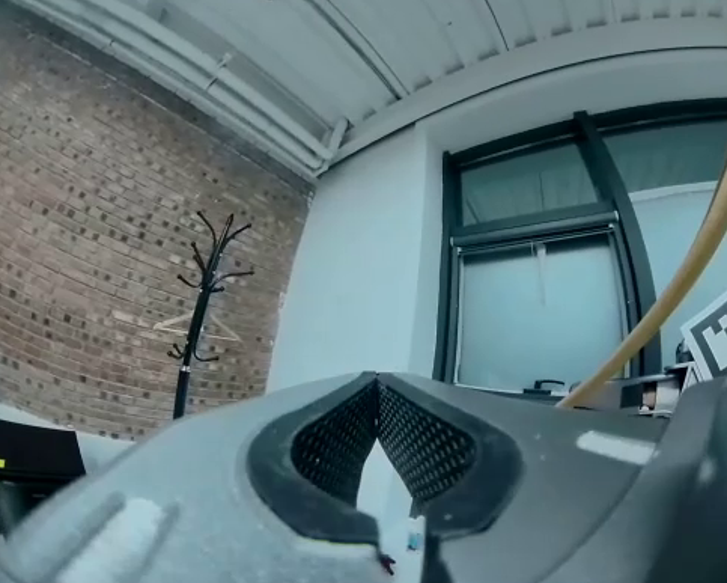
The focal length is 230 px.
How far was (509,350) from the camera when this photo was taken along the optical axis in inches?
36.47

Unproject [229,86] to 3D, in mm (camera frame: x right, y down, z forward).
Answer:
(-868, -1256, 970)

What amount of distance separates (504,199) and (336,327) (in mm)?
1256

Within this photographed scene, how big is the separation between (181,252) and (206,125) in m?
0.922

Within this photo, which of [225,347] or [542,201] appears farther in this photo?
[225,347]

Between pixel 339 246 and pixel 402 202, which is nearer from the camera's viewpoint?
pixel 402 202

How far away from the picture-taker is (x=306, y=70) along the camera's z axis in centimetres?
111.7

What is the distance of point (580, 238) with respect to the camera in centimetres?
79.8

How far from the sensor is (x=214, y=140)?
1.230m

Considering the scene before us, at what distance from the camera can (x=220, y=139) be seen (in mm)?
1258

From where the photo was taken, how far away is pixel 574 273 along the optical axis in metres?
0.801

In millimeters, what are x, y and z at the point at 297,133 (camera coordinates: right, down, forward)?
(-455, -1045, 1269)

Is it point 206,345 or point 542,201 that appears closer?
point 542,201

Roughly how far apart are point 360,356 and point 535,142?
65.36 inches

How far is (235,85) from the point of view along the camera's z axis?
0.912 metres

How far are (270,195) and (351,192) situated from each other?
0.649m

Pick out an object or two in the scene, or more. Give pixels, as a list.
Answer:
- coat rack (196, 305)
- hanger (669, 288)

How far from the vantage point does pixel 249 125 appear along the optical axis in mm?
1250
